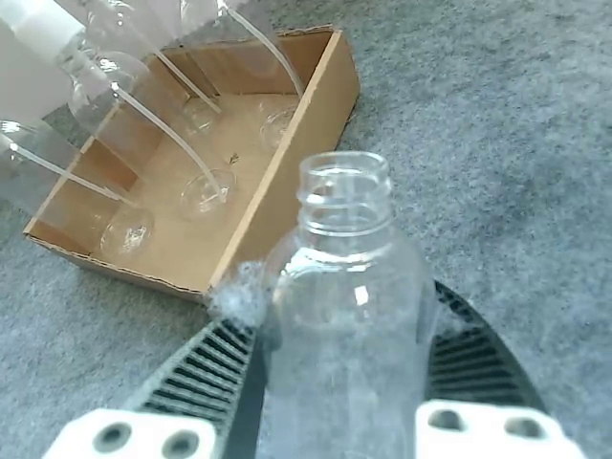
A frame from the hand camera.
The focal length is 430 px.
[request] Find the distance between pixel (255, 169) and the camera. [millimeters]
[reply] 255 millimeters.
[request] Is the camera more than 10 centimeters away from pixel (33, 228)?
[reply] Yes.
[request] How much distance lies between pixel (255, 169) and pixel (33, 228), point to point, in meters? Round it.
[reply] 0.13 meters.
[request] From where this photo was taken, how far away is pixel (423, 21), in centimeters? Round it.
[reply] 26 centimeters.
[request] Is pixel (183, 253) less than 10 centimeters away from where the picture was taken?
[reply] No.
